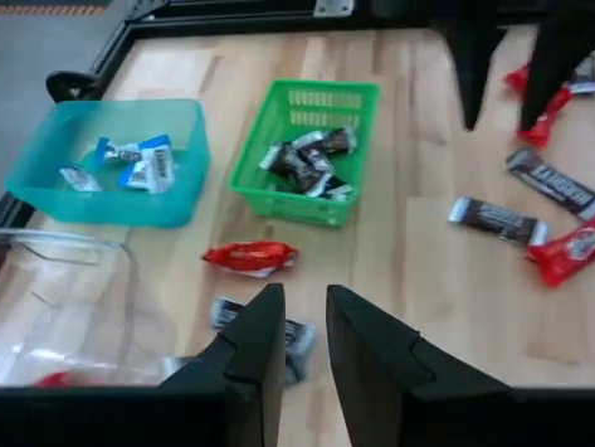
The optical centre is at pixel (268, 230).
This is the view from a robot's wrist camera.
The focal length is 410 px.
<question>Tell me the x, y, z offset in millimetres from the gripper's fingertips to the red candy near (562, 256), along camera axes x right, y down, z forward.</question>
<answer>(226, 2, 215)</answer>
